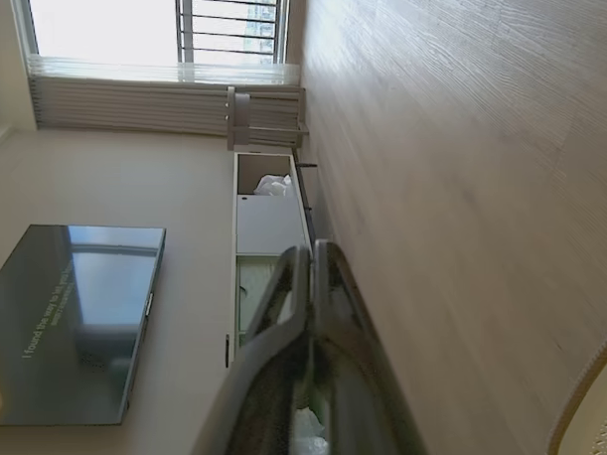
The surface at (574, 435) sits 0.5 m from the camera.
Between the surface at (365, 246) and the surface at (271, 138), the lens is nearest to the surface at (365, 246).
The surface at (271, 138) and the surface at (19, 34) are 1.8 m apart.
Looking through the camera, the surface at (19, 34) is about 3.2 m away.
In this image, the depth of the surface at (165, 338) is roughly 2.1 m.
The surface at (165, 338) and the surface at (365, 246) sit about 0.9 m from each other.
